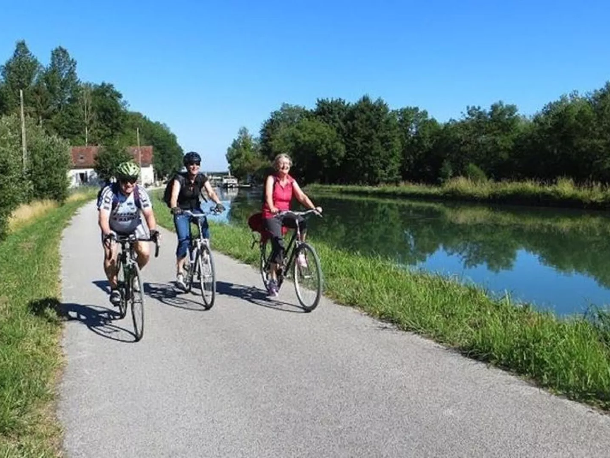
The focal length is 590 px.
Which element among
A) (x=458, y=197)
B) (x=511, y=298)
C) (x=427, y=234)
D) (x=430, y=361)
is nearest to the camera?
(x=430, y=361)

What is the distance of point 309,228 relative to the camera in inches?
1116

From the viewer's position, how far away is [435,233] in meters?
25.3

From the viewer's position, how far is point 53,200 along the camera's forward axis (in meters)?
36.6

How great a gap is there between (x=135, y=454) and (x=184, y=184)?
5.24 m

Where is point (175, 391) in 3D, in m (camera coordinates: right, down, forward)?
(-1.05, 1.31, 4.76)

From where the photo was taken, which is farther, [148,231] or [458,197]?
[458,197]

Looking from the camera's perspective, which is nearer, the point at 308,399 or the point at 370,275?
the point at 308,399

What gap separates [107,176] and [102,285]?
2.25 meters

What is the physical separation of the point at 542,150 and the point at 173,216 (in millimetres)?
45190

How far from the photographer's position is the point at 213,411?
4.33 meters

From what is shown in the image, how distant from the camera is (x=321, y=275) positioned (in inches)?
286

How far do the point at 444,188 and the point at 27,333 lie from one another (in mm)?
47026

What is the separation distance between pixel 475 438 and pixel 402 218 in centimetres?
3051

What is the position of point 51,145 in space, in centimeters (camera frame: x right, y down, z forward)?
(-1649, -540, 3825)

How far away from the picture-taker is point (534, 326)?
603 cm

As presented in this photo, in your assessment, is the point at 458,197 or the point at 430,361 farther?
the point at 458,197

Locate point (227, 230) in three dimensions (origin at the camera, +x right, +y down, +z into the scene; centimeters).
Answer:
(-259, 4, 1972)

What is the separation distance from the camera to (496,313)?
7.14 meters

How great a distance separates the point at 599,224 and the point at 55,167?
102 feet

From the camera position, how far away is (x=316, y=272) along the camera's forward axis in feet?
23.9

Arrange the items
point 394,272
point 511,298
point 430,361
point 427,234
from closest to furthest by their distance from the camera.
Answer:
point 430,361, point 511,298, point 394,272, point 427,234

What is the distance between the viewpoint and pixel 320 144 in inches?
3107
